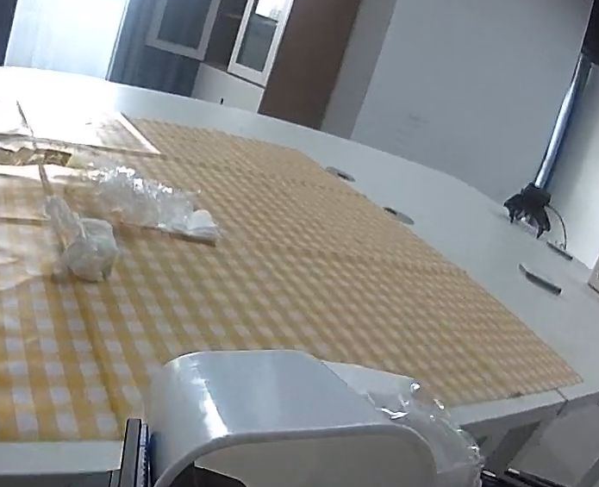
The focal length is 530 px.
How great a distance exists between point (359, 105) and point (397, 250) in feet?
6.959

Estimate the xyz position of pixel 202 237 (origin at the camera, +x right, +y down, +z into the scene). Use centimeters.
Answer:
(-9.8, -0.6, 53.3)

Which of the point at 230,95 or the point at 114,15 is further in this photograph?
the point at 114,15

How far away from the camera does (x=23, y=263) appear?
36.8 cm

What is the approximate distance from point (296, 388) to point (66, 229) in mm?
344

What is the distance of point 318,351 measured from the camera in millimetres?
418

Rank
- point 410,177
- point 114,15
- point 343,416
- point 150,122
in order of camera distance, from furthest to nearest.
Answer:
1. point 114,15
2. point 410,177
3. point 150,122
4. point 343,416

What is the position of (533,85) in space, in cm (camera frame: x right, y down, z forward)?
(167.2, -109.3, 331.7)

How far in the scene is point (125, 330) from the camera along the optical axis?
342mm

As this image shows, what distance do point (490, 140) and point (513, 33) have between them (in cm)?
72.7

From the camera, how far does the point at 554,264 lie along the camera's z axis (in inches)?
51.81

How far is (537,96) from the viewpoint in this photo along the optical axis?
11.055ft

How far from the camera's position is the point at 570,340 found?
75.7 cm

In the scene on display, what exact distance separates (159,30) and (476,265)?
3.125m

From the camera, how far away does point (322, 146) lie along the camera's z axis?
1.391 meters

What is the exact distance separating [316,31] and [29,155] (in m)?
2.477

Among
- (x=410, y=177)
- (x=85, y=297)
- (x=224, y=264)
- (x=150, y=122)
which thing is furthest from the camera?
(x=410, y=177)

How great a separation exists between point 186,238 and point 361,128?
2.391 m

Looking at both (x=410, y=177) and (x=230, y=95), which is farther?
(x=230, y=95)

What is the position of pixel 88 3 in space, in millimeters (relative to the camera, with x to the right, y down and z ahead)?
(-1398, -1781, 3343)

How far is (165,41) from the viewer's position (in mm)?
3392

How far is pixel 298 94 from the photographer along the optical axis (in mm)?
2850

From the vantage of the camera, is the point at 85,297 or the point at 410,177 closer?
the point at 85,297
